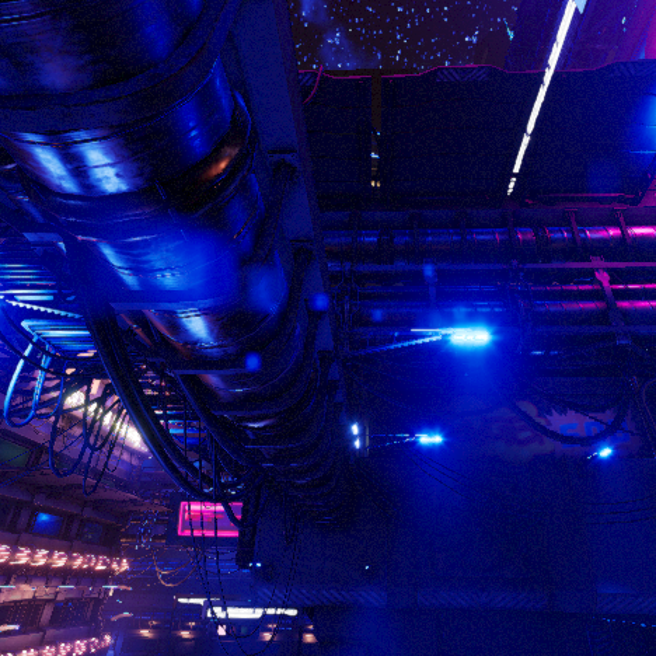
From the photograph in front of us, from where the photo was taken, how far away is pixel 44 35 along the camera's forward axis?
2355mm

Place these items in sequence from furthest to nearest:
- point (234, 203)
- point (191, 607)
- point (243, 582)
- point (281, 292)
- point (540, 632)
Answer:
point (243, 582), point (191, 607), point (540, 632), point (281, 292), point (234, 203)

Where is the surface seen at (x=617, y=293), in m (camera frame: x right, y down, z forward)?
(9.09, -1.11, 13.49)

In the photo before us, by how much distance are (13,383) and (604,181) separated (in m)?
16.5

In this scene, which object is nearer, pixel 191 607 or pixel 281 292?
pixel 281 292

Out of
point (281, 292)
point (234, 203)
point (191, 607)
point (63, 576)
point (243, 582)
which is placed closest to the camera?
point (234, 203)

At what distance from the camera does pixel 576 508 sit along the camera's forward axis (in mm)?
19973

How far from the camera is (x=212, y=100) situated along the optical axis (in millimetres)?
3257

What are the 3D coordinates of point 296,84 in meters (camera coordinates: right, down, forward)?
(-0.33, -2.64, 4.76)

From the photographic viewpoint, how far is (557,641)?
720 inches

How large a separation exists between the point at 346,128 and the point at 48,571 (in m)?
30.5

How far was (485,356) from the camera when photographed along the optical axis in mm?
13012

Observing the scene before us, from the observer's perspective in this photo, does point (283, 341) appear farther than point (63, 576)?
No

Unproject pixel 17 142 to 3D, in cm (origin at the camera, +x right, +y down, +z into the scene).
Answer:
(-199, -121, 297)

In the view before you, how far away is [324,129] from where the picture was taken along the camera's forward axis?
41.3 feet

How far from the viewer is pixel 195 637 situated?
56.7 meters

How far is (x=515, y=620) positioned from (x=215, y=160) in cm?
2407

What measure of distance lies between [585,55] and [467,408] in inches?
1024

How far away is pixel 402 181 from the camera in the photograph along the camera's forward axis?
1399 cm

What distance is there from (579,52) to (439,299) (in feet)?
92.1

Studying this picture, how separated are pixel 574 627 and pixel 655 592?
3.91 metres

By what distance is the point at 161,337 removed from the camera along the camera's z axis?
5763mm

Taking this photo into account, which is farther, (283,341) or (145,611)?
(145,611)
